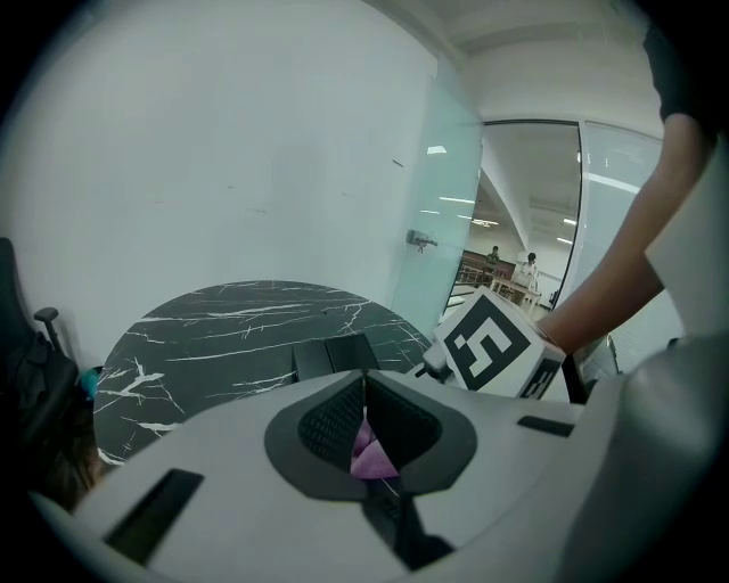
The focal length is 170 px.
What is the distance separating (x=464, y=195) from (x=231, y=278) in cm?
165.2

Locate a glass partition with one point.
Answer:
(450, 218)

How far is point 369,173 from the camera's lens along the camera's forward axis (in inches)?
30.28

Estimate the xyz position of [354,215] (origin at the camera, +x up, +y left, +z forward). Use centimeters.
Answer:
(36.7, 4.3, 80.9)

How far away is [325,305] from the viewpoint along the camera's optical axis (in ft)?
1.88

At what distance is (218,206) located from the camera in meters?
0.48

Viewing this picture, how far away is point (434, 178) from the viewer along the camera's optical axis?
3.237 ft

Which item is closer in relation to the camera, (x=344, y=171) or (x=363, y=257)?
(x=344, y=171)

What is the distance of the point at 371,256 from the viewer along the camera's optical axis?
0.94 metres

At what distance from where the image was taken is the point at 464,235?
136.7cm

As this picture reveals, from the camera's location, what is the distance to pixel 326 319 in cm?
49.2

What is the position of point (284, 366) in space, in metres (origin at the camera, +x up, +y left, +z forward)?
(-0.145, 0.150, 0.293)

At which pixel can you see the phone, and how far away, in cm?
(333, 356), 22.7 cm

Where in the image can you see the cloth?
(367, 452)

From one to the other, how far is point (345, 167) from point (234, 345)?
0.81m

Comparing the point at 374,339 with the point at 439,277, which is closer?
the point at 374,339

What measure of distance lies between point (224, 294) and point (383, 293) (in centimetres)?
83.6

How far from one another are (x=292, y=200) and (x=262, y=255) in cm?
25.4

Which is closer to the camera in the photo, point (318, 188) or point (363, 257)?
point (318, 188)

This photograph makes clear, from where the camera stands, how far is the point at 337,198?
733 mm
